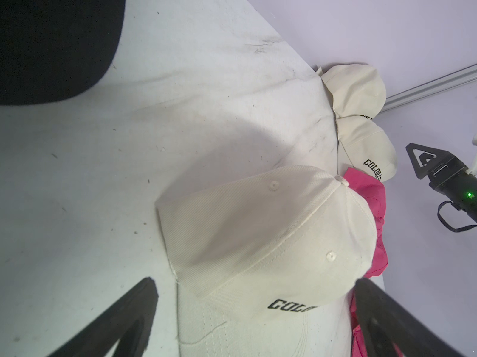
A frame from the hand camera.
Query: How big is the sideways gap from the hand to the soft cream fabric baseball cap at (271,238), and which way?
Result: Right: 0.9 cm.
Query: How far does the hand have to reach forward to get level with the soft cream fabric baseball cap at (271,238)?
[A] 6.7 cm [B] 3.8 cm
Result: [B]
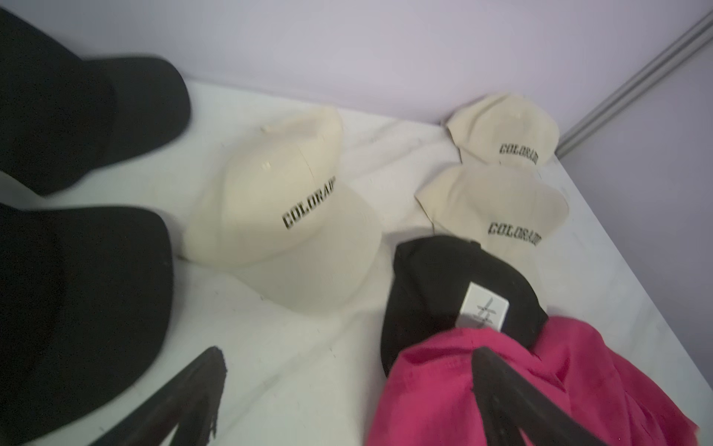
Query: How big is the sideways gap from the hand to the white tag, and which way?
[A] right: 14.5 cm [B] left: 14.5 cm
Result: [A]
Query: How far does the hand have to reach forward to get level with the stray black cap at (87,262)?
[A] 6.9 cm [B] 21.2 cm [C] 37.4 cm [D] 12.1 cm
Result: [D]
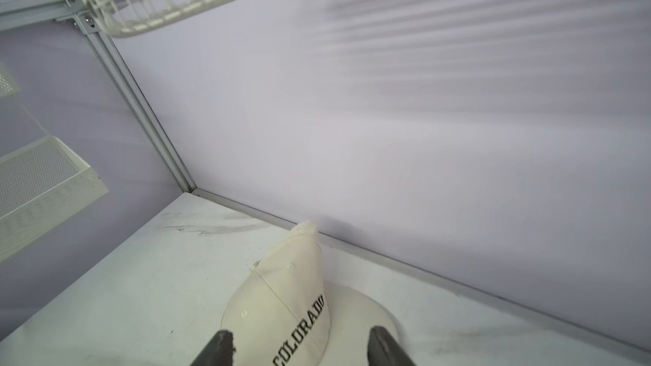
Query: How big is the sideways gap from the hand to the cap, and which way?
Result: Left: 0.1 cm.
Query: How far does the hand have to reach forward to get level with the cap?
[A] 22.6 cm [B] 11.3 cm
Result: [B]
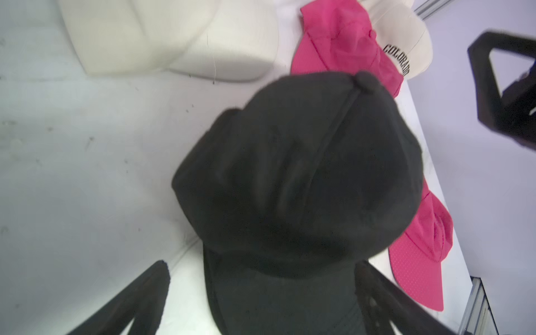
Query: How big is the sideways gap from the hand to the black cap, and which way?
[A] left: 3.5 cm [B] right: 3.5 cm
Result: [B]
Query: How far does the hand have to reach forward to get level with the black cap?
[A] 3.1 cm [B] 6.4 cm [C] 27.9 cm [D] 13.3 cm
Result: [A]
